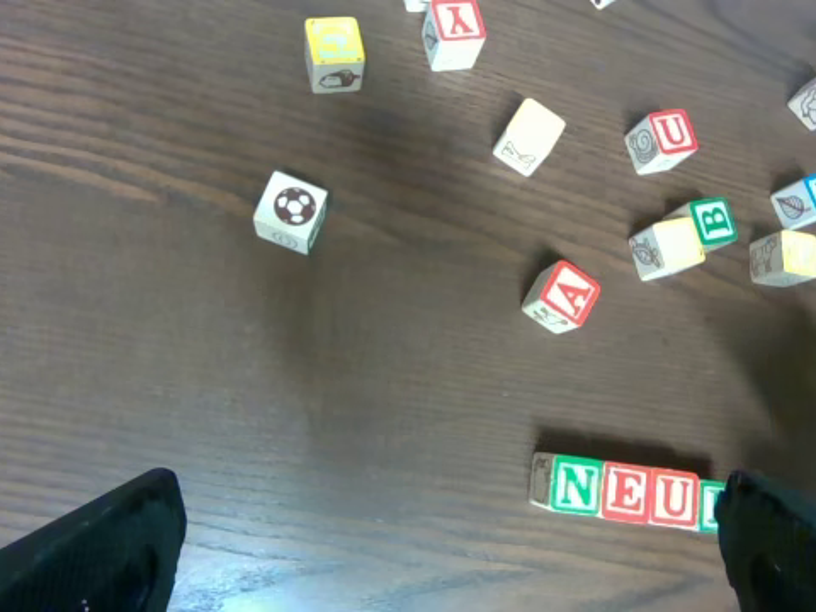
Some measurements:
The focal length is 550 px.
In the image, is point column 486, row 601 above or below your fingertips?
below
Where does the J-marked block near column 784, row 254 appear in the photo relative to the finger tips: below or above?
above
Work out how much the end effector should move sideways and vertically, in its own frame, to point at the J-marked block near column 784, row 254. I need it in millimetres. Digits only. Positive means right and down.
(+223, +55)
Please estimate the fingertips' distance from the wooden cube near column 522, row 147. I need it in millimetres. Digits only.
281
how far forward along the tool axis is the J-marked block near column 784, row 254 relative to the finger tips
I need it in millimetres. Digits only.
269
